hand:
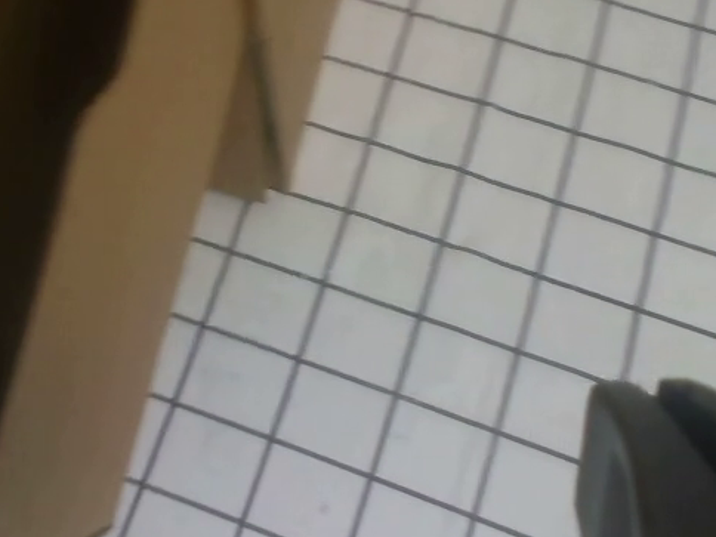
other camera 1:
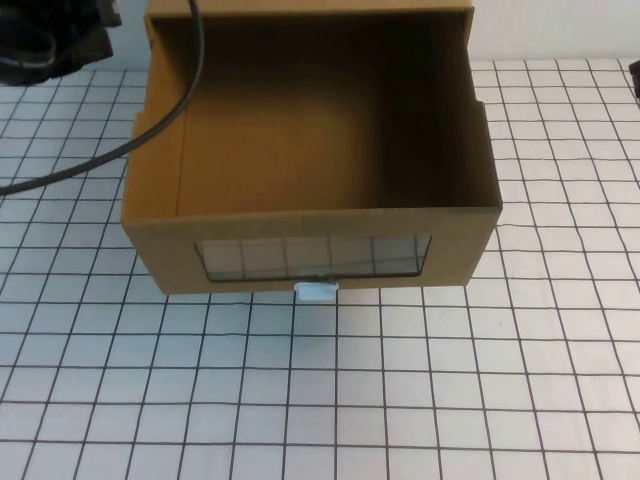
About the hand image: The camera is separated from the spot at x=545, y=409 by 43cm.
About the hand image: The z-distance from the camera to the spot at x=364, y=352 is 43cm.
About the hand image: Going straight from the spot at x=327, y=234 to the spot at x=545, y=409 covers 13cm.
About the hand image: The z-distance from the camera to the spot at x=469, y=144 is 47cm.
